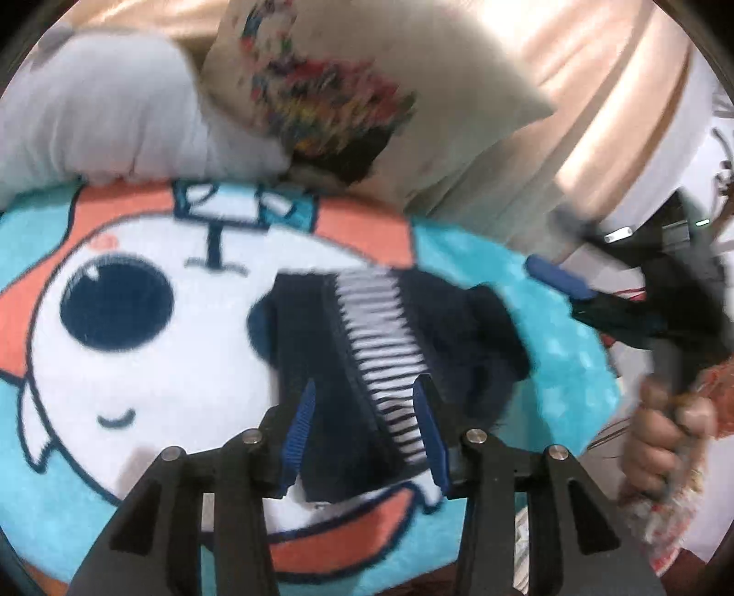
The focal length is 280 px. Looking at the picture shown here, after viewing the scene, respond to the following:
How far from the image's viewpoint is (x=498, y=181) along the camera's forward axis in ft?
1.277

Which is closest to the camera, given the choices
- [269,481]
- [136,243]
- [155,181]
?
[269,481]

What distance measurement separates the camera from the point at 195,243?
207 millimetres

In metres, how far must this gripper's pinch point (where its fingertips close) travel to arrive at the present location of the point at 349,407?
0.021

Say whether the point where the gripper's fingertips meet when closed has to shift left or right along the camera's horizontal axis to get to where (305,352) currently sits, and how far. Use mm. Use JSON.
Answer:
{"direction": "left", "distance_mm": 34}

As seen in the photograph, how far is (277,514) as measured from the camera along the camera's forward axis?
0.114 meters

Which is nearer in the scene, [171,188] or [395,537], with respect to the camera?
[395,537]

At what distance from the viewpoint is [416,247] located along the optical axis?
1.099ft

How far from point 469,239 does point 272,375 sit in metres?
0.375

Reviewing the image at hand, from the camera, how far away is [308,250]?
0.833 feet

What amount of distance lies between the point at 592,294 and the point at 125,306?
360 mm

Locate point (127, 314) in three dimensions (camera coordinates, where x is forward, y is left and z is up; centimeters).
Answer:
(14.3, 16.4, -0.5)

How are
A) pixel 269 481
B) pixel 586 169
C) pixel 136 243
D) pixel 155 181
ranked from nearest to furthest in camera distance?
pixel 269 481 < pixel 136 243 < pixel 155 181 < pixel 586 169

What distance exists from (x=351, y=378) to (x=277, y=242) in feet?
0.514

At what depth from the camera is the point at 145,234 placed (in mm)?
187

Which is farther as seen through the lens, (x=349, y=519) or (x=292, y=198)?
(x=292, y=198)

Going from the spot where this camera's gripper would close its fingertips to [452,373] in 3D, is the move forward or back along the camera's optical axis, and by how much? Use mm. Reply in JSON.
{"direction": "forward", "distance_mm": 29}

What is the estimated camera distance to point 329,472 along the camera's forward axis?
0.123m

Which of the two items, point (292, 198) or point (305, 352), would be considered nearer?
point (305, 352)

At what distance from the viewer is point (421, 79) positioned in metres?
0.186

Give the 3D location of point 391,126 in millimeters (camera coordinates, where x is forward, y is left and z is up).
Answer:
(232, -25, 174)

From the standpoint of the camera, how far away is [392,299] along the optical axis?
0.178 meters

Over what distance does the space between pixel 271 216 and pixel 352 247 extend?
0.089 meters

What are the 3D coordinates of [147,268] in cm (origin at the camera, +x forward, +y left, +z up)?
(17.1, 17.1, 3.0)

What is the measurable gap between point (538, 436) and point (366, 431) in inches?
8.04

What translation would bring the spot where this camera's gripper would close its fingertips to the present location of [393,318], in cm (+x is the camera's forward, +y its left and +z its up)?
(4.0, -1.7, 2.7)

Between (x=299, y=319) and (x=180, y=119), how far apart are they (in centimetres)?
21.9
